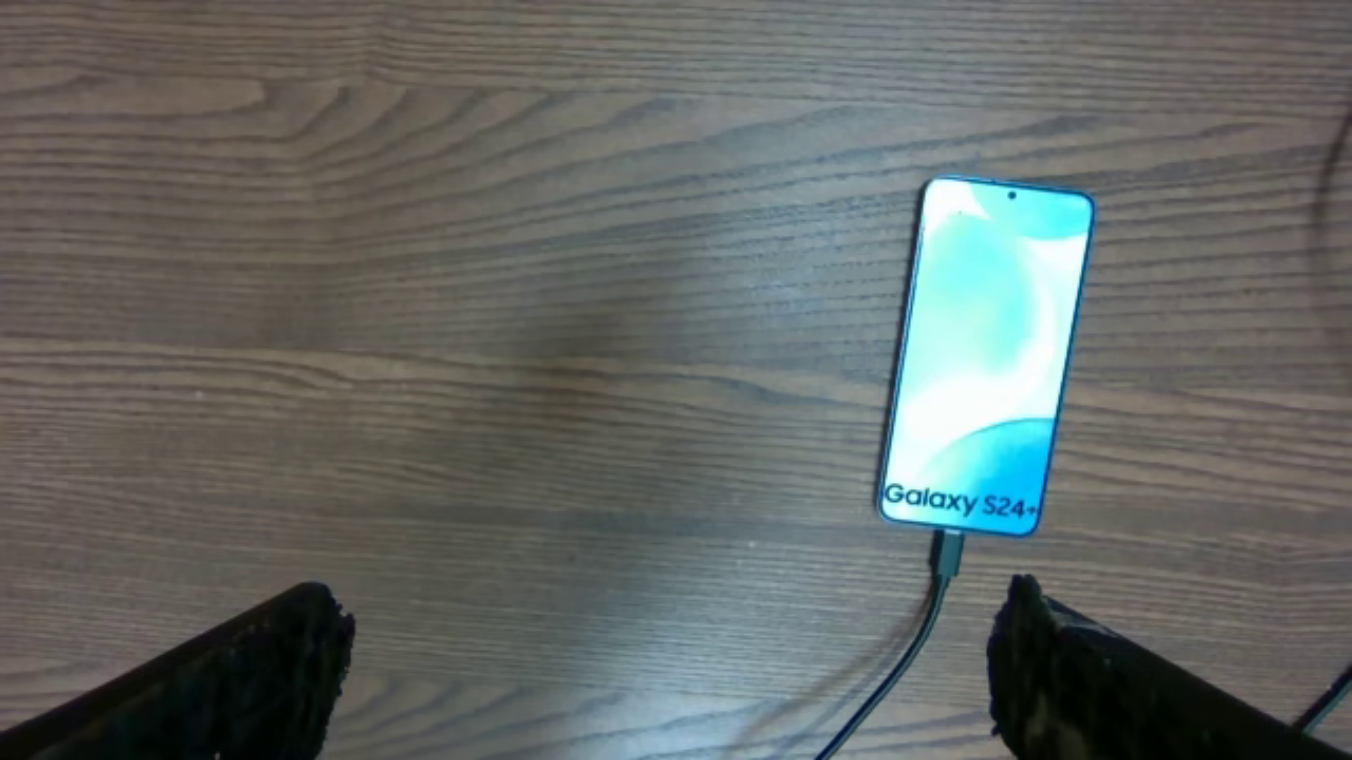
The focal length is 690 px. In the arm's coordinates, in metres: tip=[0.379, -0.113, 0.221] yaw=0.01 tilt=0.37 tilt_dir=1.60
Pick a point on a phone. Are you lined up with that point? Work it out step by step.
Phone: at (1002, 233)
Spot straight below the gripper: (678, 413)
Gap right in the picture ≈ 0.142 m
Gap up in the picture ≈ 0.085 m
Picture right, in the arm's axes = (cos(yaw), sin(yaw)) = (cos(0.01), sin(0.01)) = (1.000, 0.010)
Picture up, in the arm's axes = (-sin(yaw), cos(yaw)) = (-0.010, 1.000)
Move = gap right × picture right + gap up × picture up = 0.142 × (1.000, 0.010) + 0.085 × (-0.010, 1.000) = (0.141, 0.086) m
Goal = tip + move = (0.379, -0.113) + (0.141, 0.086) = (0.520, -0.027) m
Length of the move = √(0.141² + 0.086²) = 0.165 m
Lined up (within 0.02 m)? 0.165 ≥ 0.02, so no
